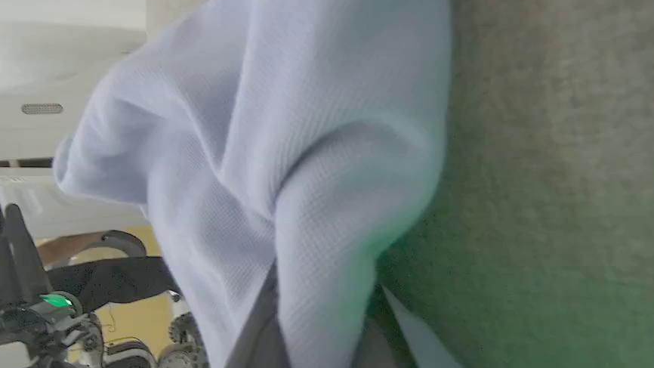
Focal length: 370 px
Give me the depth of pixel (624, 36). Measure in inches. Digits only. 2.5
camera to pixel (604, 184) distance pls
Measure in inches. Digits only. 2.8
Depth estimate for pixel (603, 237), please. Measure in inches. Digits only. 2.9
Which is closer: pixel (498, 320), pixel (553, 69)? pixel (553, 69)
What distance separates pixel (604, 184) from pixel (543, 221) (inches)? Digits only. 0.6
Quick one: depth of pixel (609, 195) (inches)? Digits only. 2.8
